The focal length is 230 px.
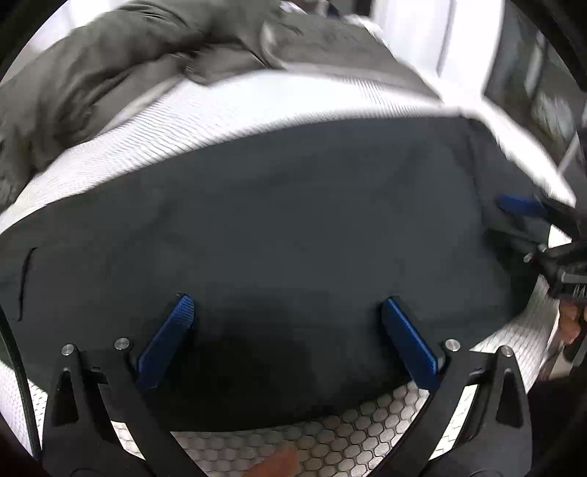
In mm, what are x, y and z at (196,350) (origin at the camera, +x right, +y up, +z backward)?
(-57, -71, -117)

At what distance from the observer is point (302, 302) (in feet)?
0.439

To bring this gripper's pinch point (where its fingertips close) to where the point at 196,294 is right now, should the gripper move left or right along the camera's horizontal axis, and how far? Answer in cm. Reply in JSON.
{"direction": "left", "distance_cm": 6.0}

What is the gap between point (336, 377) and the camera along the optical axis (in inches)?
4.29

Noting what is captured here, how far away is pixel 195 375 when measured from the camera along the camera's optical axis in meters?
0.108

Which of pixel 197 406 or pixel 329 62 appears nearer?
pixel 197 406

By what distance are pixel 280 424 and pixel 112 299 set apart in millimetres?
149

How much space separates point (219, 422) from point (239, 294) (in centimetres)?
8.5

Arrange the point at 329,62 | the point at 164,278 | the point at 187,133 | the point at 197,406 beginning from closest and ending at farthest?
the point at 197,406 → the point at 164,278 → the point at 187,133 → the point at 329,62

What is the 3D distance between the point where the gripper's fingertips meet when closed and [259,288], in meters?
0.020

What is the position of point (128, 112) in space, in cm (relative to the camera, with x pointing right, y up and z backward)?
(-36.9, 28.5, -36.1)

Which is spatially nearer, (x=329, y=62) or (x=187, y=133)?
(x=187, y=133)

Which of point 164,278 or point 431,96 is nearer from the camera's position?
point 164,278

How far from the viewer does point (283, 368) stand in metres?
0.113

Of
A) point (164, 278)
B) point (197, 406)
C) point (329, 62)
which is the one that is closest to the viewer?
point (197, 406)

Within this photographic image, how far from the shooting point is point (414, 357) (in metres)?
0.076

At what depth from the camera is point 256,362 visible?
11.5cm

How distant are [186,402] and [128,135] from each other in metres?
0.477

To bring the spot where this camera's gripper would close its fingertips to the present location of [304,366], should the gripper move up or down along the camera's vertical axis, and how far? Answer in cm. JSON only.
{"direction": "down", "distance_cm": 4.0}

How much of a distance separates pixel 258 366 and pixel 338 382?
0.047 meters

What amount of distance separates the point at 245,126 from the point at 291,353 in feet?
1.142

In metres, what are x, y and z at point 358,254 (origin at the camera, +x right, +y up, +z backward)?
(0.049, -0.013, -0.150)

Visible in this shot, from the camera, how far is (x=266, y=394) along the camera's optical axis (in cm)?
10.4

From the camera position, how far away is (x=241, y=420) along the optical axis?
0.308 feet

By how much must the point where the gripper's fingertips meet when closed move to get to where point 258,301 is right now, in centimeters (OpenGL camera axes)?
(-1.8, -0.6, -0.4)

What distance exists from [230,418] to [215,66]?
0.669 meters

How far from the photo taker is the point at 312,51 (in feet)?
1.757
